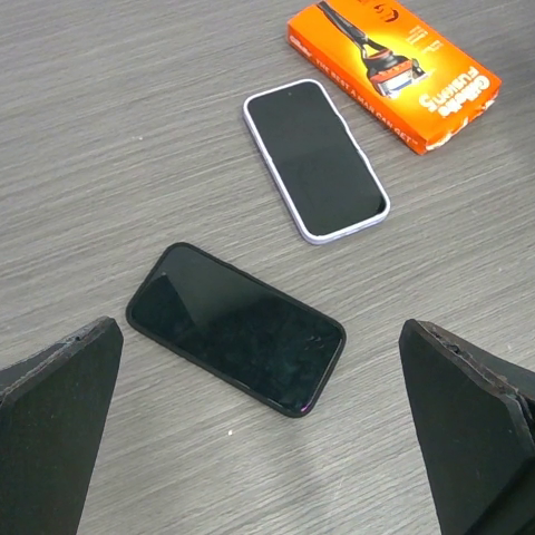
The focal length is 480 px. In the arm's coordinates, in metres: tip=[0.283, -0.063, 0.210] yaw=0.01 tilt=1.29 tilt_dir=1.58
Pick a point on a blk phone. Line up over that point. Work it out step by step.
Blk phone: at (215, 314)
Spot straight below the gripper: (267, 414)
Error right in the image ≈ -0.037 m
Error up in the image ≈ 0.068 m
Image right, in the arm's axes = (cos(yaw), sin(yaw)) = (cos(0.01), sin(0.01)) = (1.000, 0.010)
Image up, in the arm's axes = (-sin(yaw), cos(yaw)) = (-0.010, 1.000)
Move = error right · image right + error up · image up = -0.037 · (1.000, 0.010) + 0.068 · (-0.010, 1.000) = (-0.038, 0.068) m
Goal = tip + move = (0.283, -0.063) + (-0.038, 0.068) = (0.245, 0.005) m
Length of the move = √((-0.038)² + 0.068²) = 0.078 m
Already lined up (within 0.02 m)? 0.078 ≥ 0.02, so no
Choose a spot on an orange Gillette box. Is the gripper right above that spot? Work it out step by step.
Orange Gillette box: at (419, 84)
Spot straight below the gripper: (267, 414)
Error right in the image ≈ 0.133 m
Error up in the image ≈ 0.277 m
Image right, in the arm's axes = (cos(yaw), sin(yaw)) = (cos(0.01), sin(0.01)) = (1.000, 0.010)
Image up, in the arm's axes = (-sin(yaw), cos(yaw)) = (-0.010, 1.000)
Move = error right · image right + error up · image up = 0.133 · (1.000, 0.010) + 0.277 · (-0.010, 1.000) = (0.130, 0.278) m
Goal = tip + move = (0.283, -0.063) + (0.130, 0.278) = (0.413, 0.215) m
Length of the move = √(0.130² + 0.278²) = 0.307 m
Lined up (within 0.02 m)? 0.307 ≥ 0.02, so no
